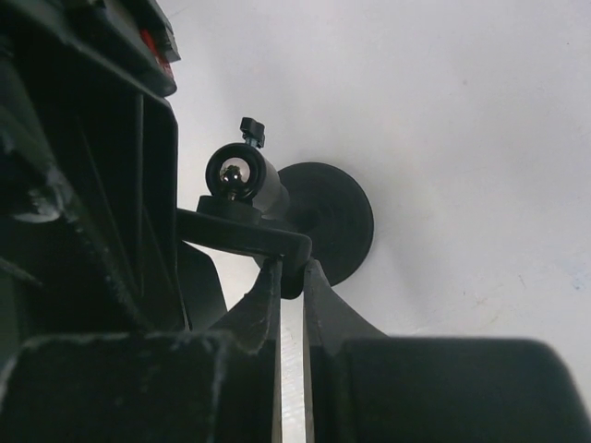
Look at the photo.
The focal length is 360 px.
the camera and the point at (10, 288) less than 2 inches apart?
No
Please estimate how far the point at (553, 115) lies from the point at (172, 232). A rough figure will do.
13 inches
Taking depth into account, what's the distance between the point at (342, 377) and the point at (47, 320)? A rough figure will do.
3 inches
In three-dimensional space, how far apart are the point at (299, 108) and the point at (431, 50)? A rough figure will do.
5 inches
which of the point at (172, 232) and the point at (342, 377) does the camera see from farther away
The point at (172, 232)
